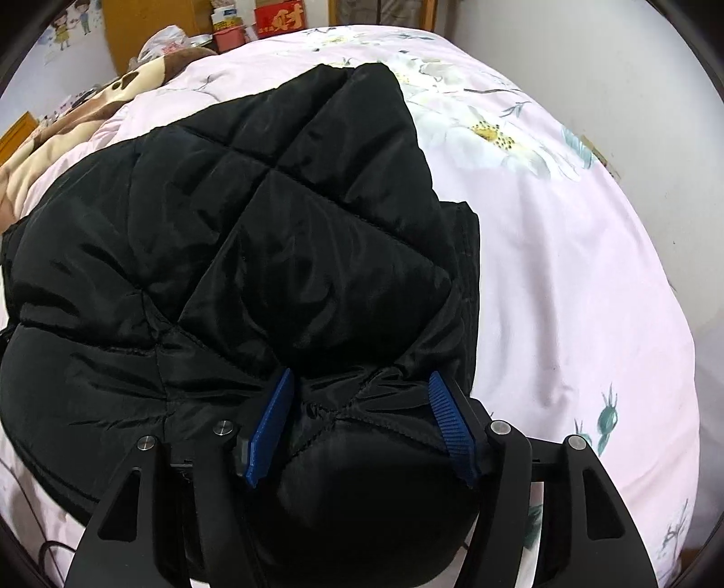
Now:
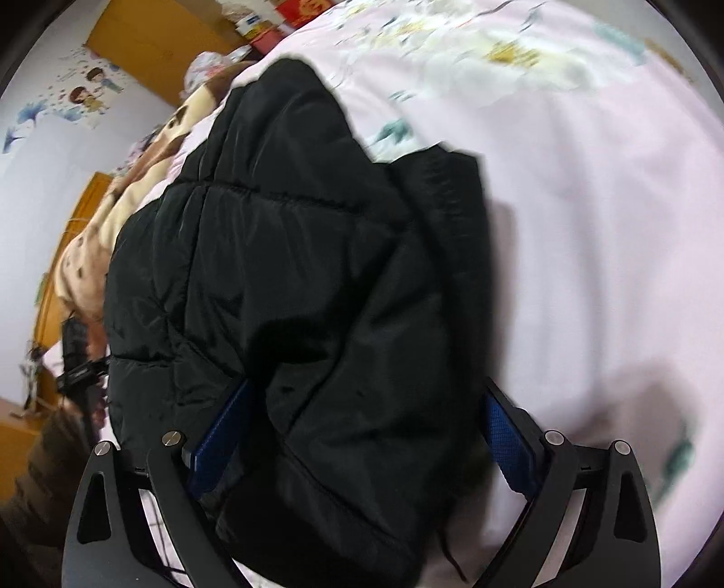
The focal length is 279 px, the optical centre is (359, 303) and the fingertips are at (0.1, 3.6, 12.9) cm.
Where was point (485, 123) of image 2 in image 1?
[466, 182]
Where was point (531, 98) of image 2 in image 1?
[506, 174]
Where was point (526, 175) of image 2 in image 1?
[494, 228]
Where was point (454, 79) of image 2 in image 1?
[445, 140]
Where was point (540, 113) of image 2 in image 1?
[514, 187]
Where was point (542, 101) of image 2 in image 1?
[516, 180]
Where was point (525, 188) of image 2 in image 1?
[492, 237]
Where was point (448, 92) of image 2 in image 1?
[434, 147]
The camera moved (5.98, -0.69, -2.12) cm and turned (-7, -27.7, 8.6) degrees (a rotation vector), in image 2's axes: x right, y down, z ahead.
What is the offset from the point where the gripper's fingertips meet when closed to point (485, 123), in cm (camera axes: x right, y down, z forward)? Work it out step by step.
In image 1: (466, 182)
Lens distortion: noticeable, but triangulation still works here
Without the rotation = (466, 182) rotated by (7, 27.7, -8.6) degrees = (659, 41)
Shift in x = 659 - 485 = 174 px
Pixels from centre = 659 - 359 = 300 px
Depth = (focal length · move right - pixels from centre · move ahead) / shift = (279 · 5.98 - 300 · (-2.12)) / 174 = (1668.42 - (-636)) / 174 = 2304.42 / 174 = 13.2 cm
Right of the camera ≈ 7.7 cm
Down from the camera ≈ -11.0 cm
From the fingertips = (right, down, depth) - fingertips = (7.7, -11.0, 13.2) - (0.1, 3.6, 12.9) = (7.6, -14.6, 0.3) cm
If I closed now, would that point be between the fingertips? no
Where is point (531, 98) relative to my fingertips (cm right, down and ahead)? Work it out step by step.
In image 1: (506, 174)
Lens distortion: noticeable, but triangulation still works here
Without the rotation = (506, 174) rotated by (7, 27.7, -8.6) degrees = (752, -11)
Shift in x = 752 - 531 = 221 px
Pixels from centre = 752 - 359 = 393 px
Depth = (focal length · move right - pixels from centre · move ahead) / shift = (279 · 5.98 - 393 · (-2.12)) / 221 = (1668.42 - (-833.16)) / 221 = 2501.58 / 221 = 11.3 cm
Right of the camera ≈ 10.7 cm
Down from the camera ≈ -12.8 cm
From the fingertips = (right, down, depth) - fingertips = (10.7, -12.8, 11.3) - (0.1, 3.6, 12.9) = (10.6, -16.4, -1.6) cm
If I closed now, would that point be between the fingertips? no
